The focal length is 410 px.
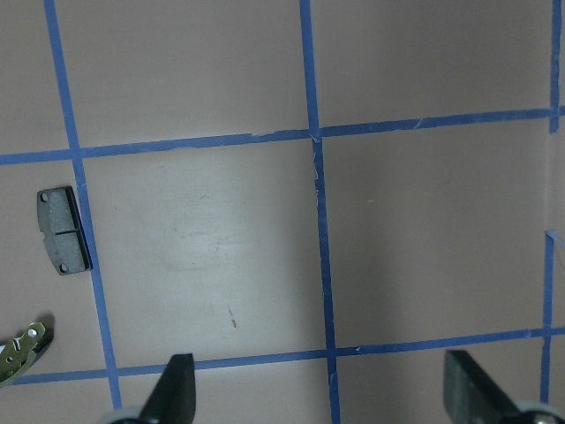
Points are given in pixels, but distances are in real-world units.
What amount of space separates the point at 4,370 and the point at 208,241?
249 millimetres

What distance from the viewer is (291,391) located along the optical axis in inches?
18.02

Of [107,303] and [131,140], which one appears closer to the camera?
[131,140]

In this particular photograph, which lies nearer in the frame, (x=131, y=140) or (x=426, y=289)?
(x=131, y=140)

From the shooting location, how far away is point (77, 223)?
0.41 metres

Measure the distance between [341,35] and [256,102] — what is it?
0.10m

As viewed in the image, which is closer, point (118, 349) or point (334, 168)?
point (334, 168)

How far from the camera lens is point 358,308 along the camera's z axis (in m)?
0.44

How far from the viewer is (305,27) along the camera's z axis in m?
0.39

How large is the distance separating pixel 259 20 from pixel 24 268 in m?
0.35

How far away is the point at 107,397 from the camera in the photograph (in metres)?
0.45

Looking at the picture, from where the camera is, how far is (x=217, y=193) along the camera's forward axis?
0.42m

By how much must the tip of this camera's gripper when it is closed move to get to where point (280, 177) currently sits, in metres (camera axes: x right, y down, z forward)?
(-0.017, -0.094, 0.256)

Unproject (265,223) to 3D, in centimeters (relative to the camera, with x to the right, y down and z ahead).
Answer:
(-2.0, 1.1, 42.5)

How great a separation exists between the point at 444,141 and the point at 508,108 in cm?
7.1

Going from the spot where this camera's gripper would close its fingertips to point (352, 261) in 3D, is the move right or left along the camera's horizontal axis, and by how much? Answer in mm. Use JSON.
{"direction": "right", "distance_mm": 59}

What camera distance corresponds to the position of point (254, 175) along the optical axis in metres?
0.41

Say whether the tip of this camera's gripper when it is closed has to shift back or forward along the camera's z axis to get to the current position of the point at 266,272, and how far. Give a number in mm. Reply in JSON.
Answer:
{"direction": "forward", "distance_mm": 273}

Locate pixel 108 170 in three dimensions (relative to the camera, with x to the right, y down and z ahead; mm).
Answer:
(-177, -44, 411)

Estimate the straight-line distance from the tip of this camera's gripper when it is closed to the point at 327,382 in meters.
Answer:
0.33

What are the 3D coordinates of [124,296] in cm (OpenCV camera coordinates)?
(-17.0, 8.8, 43.4)

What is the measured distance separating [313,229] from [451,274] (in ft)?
0.51

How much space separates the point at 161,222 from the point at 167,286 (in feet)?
0.23

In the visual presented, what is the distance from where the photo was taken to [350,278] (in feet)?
1.43

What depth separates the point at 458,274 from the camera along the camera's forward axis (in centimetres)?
43.9
